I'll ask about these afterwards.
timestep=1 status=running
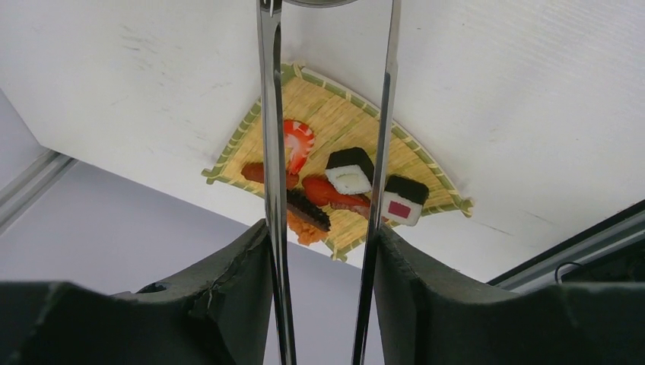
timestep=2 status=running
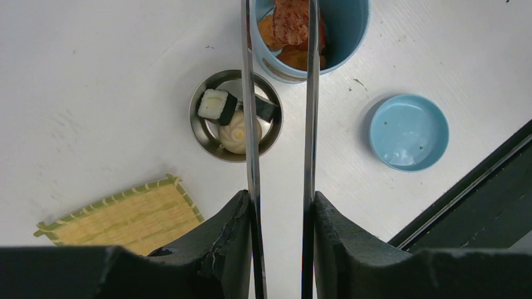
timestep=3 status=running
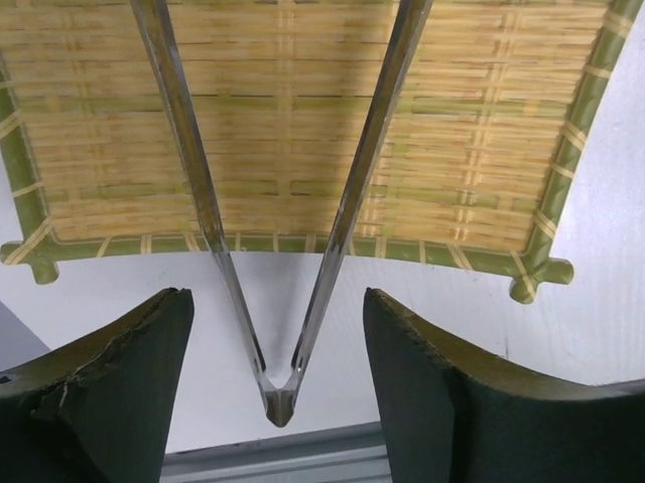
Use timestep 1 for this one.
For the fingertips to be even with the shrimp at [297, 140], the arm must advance 6.1 inches.
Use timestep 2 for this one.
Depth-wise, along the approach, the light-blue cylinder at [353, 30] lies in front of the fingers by 8.2 inches.
